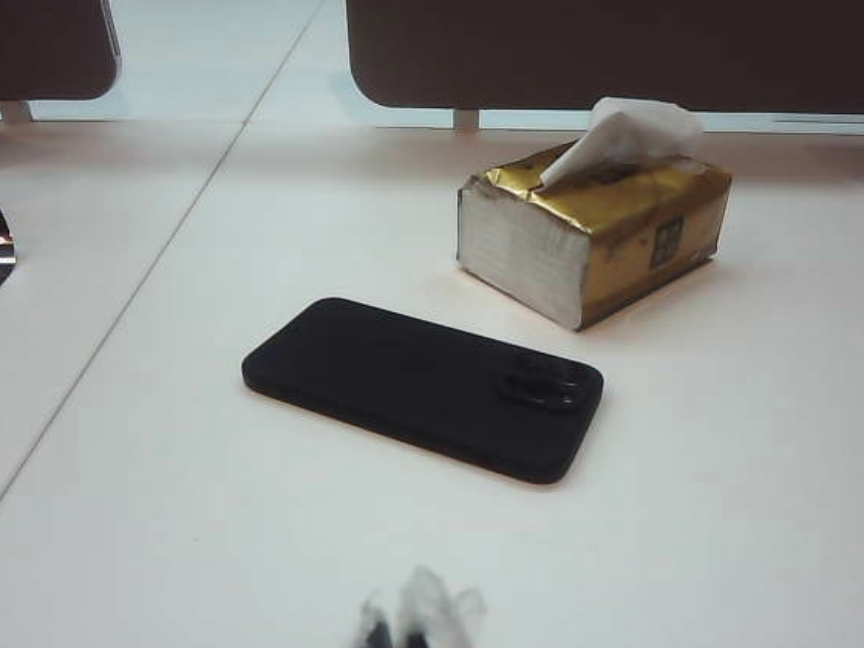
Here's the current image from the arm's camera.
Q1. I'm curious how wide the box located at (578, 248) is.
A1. 89 millimetres

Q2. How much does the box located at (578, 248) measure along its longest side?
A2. 163 millimetres

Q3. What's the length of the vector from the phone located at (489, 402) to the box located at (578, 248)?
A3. 97 millimetres

